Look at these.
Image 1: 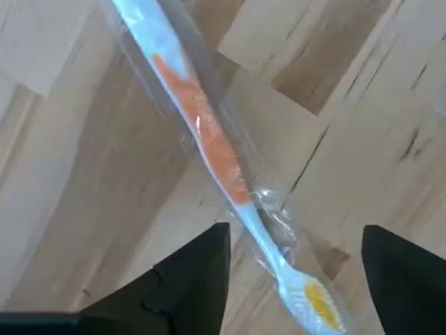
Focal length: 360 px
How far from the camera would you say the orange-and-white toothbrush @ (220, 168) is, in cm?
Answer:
13.9 cm.
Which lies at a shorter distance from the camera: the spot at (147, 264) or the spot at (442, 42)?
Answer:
The spot at (442, 42).
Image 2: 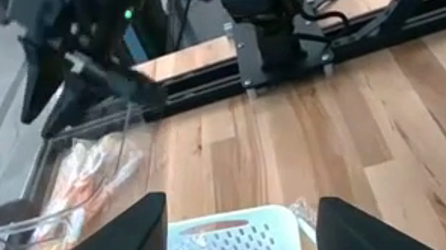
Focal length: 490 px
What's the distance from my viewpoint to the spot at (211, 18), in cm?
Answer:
261.8 cm.
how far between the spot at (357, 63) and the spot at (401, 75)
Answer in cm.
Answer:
6.7 cm.
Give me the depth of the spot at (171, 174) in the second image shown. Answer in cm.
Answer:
61.1 cm.
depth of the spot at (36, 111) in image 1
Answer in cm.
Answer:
14.0 cm.
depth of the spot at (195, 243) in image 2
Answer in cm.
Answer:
41.8 cm.
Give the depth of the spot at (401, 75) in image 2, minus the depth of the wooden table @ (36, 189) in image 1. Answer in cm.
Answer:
46.6 cm.
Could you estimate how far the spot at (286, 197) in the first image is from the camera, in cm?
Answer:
14.0 cm.
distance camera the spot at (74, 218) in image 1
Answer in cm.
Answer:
14.7 cm.
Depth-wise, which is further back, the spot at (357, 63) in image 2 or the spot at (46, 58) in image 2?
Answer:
The spot at (357, 63) in image 2.
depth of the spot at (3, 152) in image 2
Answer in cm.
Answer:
256.3 cm.
